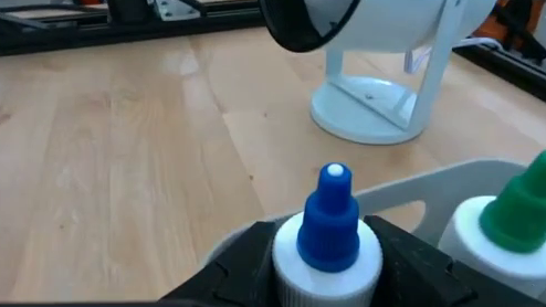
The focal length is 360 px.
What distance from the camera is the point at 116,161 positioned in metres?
0.276

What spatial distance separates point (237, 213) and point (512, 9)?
276.6 cm

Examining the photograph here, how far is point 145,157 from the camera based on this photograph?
279 mm

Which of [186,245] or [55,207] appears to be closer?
[186,245]

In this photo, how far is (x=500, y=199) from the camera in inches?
3.38

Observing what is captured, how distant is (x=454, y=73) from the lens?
0.397 meters

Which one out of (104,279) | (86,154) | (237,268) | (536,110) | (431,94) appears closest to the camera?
(237,268)

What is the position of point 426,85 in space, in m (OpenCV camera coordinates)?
(0.110, -0.049, 0.255)

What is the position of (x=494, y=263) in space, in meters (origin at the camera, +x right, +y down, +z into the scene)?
(0.054, 0.027, 0.083)

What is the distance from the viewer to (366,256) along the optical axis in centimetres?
8.4

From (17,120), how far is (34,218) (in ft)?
0.448

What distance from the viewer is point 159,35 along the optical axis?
1.563 ft

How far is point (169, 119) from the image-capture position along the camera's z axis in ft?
1.059

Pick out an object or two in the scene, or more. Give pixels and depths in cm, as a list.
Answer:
- green-tipped bottle (522, 216): 8.1 cm
- blue-tipped bottle (328, 233): 7.6 cm

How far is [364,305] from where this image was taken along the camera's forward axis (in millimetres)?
81

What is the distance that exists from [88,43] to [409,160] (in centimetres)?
40.3

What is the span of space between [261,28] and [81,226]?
1.237ft

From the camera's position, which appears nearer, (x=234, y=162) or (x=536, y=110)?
(x=234, y=162)
